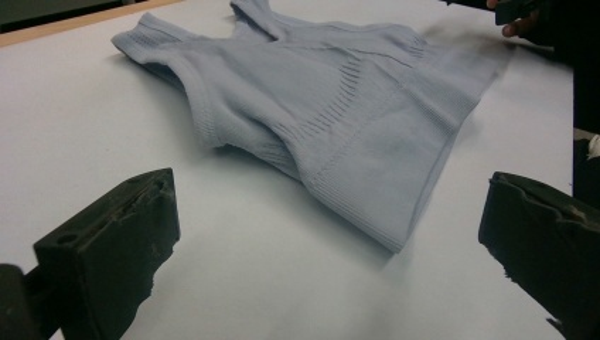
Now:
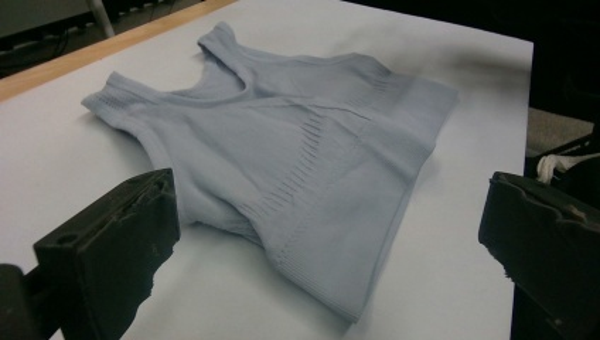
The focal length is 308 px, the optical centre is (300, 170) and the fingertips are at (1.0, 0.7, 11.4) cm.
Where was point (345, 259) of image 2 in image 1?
[386, 193]
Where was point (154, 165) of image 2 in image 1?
[186, 85]
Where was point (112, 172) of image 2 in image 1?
[138, 104]
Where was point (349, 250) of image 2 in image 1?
[390, 185]
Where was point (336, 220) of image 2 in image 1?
[375, 154]
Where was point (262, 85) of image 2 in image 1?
[295, 40]
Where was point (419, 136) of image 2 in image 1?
[463, 89]
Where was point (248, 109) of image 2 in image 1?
[284, 49]
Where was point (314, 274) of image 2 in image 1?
[353, 199]
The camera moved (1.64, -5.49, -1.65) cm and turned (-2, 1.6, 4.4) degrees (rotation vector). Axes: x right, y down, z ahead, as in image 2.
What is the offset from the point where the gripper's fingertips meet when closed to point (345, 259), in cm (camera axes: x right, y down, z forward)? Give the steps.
In image 1: (386, 193)
Lens distortion: small
Corrected for the turn = (386, 193) rotated by (2, -1.6, -4.4) degrees = (378, 176)
Shift in y = 176 - 259 = -83 px
Pixels from centre = 176 - 170 = 6 px
Depth = (focal length × move down - pixels from centre × move ahead) / shift = (308 × (-5.49) - 6 × (-1.65)) / (-83) = (-1690.92 - (-9.9)) / (-83) = -1681.02 / (-83) = 20.3 cm
Right of the camera = (x - centre x) × depth / focal length = (345 - 300) × 20.3 / 308 = 3.0 cm
Down from the camera = (y - centre y) × depth / focal length = (259 - 170) × 20.3 / 308 = 5.9 cm
From the fingertips = (right, down, depth) - fingertips = (3.0, 5.9, 20.3) - (1.0, 0.7, 11.4) = (2.0, 5.2, 8.9) cm
Is that point where the fingertips would close? no
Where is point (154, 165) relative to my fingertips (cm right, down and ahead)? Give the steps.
In image 1: (186, 85)
Lens distortion: small
Corrected for the turn = (186, 85) rotated by (2, -1.6, -4.4) degrees = (168, 82)
Shift in y = 82 - 165 = -83 px
Pixels from centre = 82 - 170 = -88 px
Depth = (focal length × move down - pixels from centre × move ahead) / shift = (308 × (-5.49) - (-88) × (-1.65)) / (-83) = (-1690.92 - 145.2) / (-83) = -1836.12 / (-83) = 22.1 cm
Right of the camera = (x - centre x) × depth / focal length = (154 - 300) × 22.1 / 308 = -10.5 cm
Down from the camera = (y - centre y) × depth / focal length = (165 - 170) × 22.1 / 308 = -0.4 cm
From the fingertips = (right, down, depth) - fingertips = (-10.5, -0.4, 22.1) - (1.0, 0.7, 11.4) = (-11.5, -1.1, 10.7) cm
Is that point where the fingertips would close? no
